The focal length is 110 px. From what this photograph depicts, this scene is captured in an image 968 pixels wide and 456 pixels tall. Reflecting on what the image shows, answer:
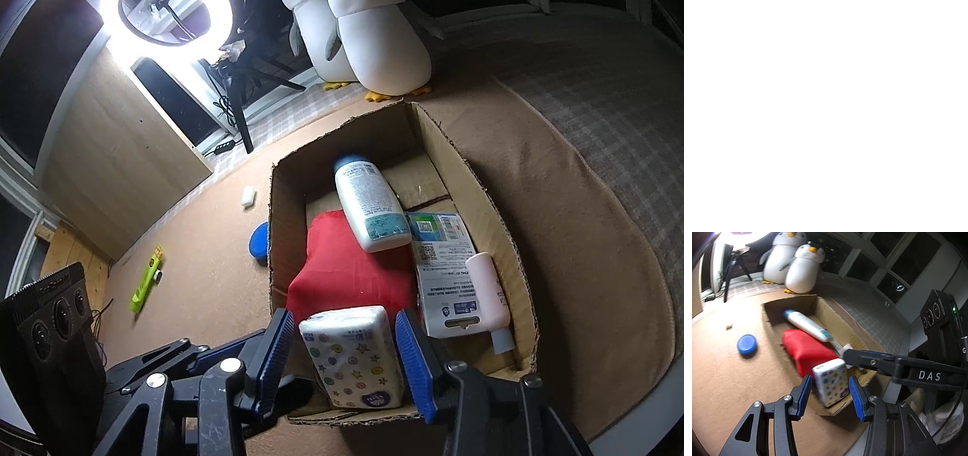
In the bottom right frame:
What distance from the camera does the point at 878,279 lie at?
45.13 inches

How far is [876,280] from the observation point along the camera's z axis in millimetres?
1160

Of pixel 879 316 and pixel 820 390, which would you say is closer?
pixel 820 390

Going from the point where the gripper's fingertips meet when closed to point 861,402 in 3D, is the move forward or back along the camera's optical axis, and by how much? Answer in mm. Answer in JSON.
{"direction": "back", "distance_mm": 57}

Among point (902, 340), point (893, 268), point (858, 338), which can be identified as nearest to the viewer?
point (858, 338)

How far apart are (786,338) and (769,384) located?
9.6 centimetres

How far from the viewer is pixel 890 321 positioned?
659mm

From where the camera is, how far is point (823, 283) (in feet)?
1.76

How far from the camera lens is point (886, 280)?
1.10 metres

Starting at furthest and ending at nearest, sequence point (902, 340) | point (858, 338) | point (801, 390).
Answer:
point (902, 340)
point (858, 338)
point (801, 390)

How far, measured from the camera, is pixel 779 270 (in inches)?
10.71

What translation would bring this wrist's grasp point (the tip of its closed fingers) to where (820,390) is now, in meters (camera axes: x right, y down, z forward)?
(-0.016, 0.032, 0.031)

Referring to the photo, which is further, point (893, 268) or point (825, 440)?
point (893, 268)

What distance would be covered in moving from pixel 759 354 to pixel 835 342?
7.24 inches

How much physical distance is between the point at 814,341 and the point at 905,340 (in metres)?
0.71

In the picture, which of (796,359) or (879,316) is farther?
(879,316)

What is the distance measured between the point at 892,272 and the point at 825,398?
164.5 centimetres

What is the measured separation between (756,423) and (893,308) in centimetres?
139.9

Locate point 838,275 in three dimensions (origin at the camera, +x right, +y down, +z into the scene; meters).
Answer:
(0.071, -0.644, 0.761)

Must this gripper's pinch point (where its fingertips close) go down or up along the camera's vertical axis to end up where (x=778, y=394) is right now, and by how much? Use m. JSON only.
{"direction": "down", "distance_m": 0.049}

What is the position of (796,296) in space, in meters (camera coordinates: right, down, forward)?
(-0.090, -0.139, 0.243)

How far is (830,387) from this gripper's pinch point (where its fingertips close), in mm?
44

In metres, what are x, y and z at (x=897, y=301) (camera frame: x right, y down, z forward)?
(0.935, -0.674, 1.144)

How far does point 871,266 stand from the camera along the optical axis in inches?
35.69

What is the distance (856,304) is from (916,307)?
3.785 ft

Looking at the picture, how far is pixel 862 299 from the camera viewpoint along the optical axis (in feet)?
2.15

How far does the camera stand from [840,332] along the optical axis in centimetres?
28.3
